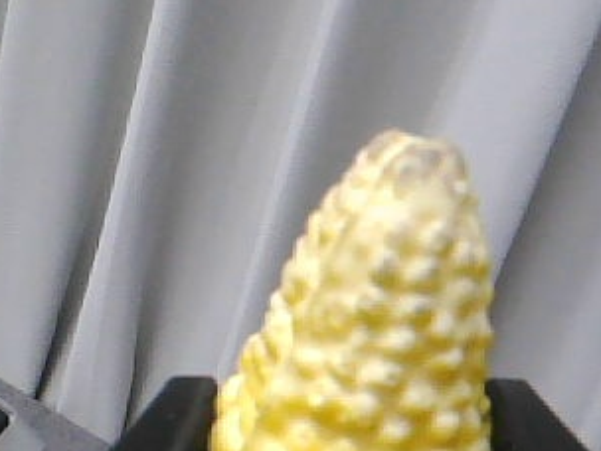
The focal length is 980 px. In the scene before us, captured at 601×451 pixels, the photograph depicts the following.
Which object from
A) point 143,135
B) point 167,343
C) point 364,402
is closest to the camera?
point 364,402

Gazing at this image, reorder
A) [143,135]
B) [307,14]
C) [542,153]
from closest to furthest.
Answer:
[542,153] → [307,14] → [143,135]

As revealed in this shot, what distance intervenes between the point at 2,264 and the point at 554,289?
0.456 m

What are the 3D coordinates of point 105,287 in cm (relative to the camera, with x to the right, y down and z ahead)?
(-15.0, 4.8, 77.3)

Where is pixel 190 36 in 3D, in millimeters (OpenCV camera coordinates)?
(-74, -129, 674)

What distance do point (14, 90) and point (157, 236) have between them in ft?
0.504

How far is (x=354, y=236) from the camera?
0.098m

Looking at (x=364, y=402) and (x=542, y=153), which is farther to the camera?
(x=542, y=153)

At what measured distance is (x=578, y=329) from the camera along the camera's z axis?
0.652 m

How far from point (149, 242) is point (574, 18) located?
37.3 centimetres

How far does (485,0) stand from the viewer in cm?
58.5

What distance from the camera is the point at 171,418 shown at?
0.343 feet

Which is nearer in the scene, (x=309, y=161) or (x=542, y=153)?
(x=542, y=153)

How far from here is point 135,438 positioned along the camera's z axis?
0.101 meters

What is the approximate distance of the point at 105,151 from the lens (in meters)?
0.774

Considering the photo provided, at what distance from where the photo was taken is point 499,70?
585 millimetres

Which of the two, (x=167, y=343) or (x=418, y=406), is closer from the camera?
(x=418, y=406)

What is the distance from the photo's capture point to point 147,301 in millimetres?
799

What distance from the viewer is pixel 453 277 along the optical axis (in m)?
0.098

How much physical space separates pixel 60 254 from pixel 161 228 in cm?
10.5

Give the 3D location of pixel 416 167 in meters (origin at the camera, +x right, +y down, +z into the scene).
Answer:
(0.012, -0.006, 0.101)

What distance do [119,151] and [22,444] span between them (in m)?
0.355

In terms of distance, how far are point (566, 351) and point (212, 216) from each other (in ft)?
0.919
